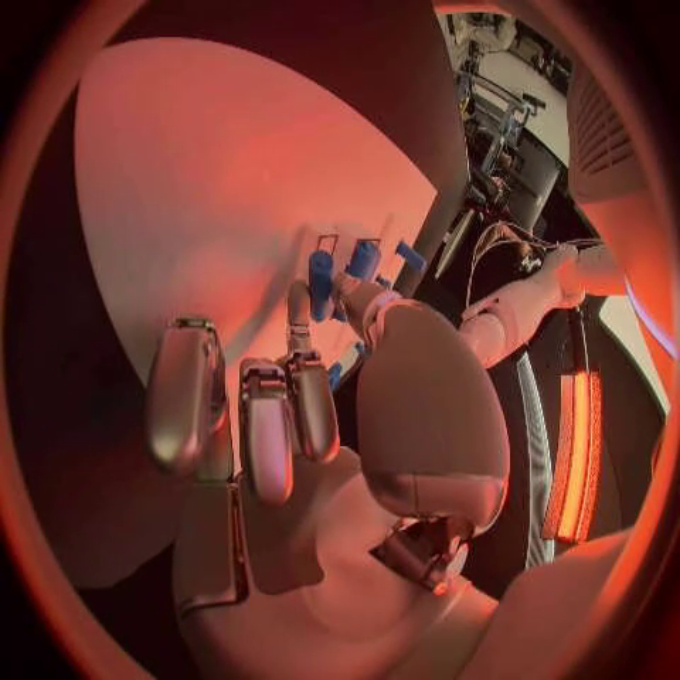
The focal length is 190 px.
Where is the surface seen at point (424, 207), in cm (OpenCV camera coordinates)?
(14.2, -16.7, 25.5)

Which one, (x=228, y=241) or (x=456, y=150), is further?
(x=456, y=150)

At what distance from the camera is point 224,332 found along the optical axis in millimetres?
107

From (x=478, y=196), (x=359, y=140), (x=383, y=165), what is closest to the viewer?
(x=359, y=140)

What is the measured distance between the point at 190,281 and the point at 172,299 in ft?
0.037

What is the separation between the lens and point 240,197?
0.231 ft

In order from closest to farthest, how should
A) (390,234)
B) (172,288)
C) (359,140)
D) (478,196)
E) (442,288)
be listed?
(172,288), (359,140), (390,234), (478,196), (442,288)

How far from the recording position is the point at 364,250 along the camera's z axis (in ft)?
0.442

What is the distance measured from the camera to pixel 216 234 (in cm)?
7.1

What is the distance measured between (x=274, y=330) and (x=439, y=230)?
1.709 feet

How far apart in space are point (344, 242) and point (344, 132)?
60 millimetres

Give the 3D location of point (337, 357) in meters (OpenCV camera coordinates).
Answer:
(0.006, 0.026, 0.337)

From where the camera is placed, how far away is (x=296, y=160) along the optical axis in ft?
0.260

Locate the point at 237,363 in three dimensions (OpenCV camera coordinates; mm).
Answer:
(-73, 15, 132)

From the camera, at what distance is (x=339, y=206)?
0.123m

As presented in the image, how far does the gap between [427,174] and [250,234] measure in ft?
0.776

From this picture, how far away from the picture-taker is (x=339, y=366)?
361 millimetres

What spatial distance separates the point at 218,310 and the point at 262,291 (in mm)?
30

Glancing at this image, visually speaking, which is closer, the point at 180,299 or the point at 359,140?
the point at 180,299

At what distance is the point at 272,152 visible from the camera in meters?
0.068

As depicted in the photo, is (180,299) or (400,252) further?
(400,252)

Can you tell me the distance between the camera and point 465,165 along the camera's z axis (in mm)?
305
